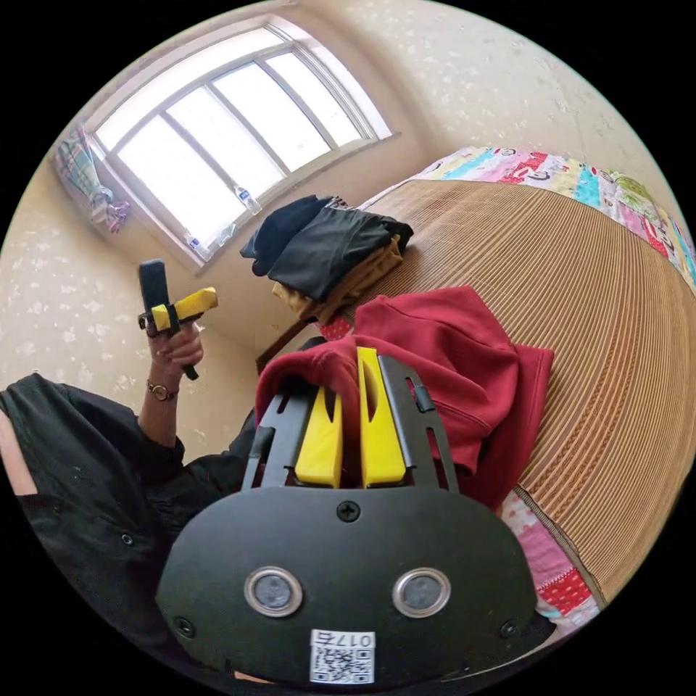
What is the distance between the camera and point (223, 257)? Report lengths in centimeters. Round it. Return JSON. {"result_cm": 122}
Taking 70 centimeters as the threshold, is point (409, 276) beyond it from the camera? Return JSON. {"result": false}
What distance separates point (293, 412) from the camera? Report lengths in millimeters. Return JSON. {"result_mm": 78}
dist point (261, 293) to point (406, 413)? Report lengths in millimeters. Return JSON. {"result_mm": 1603}
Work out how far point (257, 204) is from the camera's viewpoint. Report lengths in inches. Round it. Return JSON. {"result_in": 45}
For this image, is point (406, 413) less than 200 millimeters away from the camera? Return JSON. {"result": true}
